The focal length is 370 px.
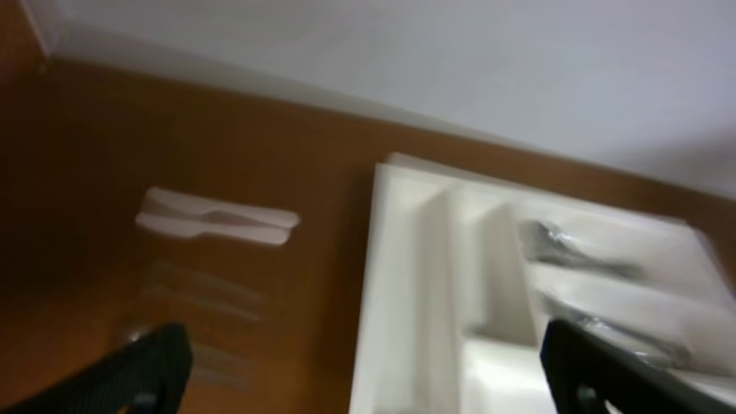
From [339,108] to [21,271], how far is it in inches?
17.53

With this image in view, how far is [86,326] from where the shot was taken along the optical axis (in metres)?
0.336

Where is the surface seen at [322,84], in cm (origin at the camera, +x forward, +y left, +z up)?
(59.6, 7.4, 19.7)

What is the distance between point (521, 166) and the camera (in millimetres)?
601

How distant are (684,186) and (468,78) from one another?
1.453 ft

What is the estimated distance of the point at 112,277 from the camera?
0.368 metres

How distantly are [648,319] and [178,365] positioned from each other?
1.761 ft

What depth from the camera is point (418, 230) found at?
0.480 metres

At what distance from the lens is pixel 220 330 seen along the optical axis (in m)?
0.355

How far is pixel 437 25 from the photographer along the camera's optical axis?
20.15 inches

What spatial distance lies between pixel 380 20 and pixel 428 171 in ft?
0.741

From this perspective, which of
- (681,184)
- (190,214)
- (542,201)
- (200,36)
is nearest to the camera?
(190,214)

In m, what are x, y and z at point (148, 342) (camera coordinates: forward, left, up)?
(0.079, 0.047, -0.029)

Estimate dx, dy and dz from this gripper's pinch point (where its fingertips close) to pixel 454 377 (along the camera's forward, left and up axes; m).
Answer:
(0.237, -0.078, -0.118)

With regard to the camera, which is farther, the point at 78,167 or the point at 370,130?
the point at 370,130

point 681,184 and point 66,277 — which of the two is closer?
point 66,277

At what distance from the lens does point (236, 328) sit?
1.179ft

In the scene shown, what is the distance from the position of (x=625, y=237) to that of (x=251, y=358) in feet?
1.611

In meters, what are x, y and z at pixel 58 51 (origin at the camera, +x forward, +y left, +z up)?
(0.565, 0.475, 0.240)

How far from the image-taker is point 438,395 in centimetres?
35.4

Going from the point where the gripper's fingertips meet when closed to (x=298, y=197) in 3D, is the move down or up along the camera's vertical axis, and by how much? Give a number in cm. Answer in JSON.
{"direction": "up", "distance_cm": 4.7}

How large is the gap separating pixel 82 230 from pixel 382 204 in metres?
0.324

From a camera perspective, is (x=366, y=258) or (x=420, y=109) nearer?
(x=366, y=258)

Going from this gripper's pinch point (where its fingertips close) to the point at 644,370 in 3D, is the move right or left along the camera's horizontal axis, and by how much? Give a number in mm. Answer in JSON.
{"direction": "right", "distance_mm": 50}

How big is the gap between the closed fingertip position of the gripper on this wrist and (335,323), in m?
0.299

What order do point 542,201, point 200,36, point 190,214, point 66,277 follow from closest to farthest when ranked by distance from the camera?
point 66,277, point 190,214, point 542,201, point 200,36

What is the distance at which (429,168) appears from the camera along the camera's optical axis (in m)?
0.558
